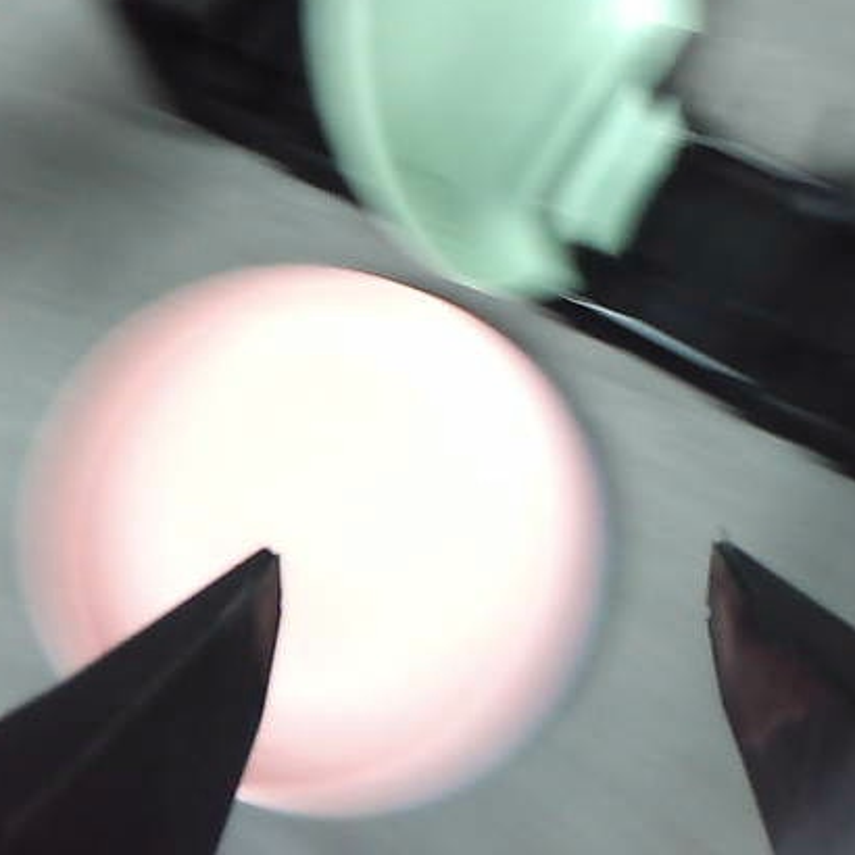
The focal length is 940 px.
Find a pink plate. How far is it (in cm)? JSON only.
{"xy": [311, 520], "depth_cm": 38.5}
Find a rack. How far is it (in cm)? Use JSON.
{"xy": [831, 332], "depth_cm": 38.8}
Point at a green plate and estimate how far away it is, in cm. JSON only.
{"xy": [499, 51], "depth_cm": 37.1}
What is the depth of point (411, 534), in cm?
38.0
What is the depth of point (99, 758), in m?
0.077
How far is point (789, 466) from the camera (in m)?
0.390
